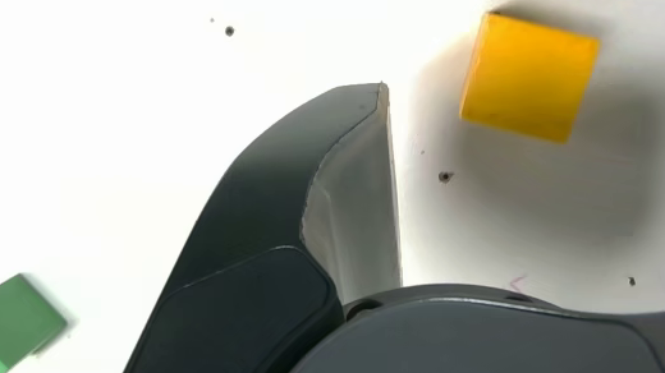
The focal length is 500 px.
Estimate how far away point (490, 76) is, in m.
0.187
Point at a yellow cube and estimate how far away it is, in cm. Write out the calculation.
Location: (530, 77)
Endpoints: (469, 63), (583, 93)
Size in the image = √((583 - 469)² + (93 - 63)²) = 118 px
Actual size ≈ 4.3 cm
Depth = focal length × actual size / size in the image = 500 × 4.3 / 118 = 18.2 cm
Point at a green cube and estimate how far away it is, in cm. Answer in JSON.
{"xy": [10, 330], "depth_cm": 26.6}
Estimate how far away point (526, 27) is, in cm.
18.2
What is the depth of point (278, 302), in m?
0.067
